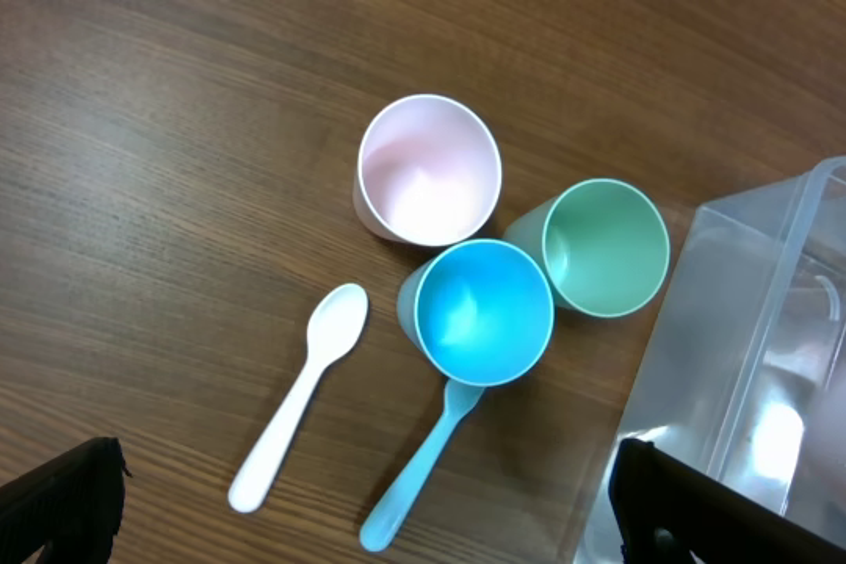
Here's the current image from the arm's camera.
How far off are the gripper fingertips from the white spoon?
9 inches
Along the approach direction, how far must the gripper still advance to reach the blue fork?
7 inches
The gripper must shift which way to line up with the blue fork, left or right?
right
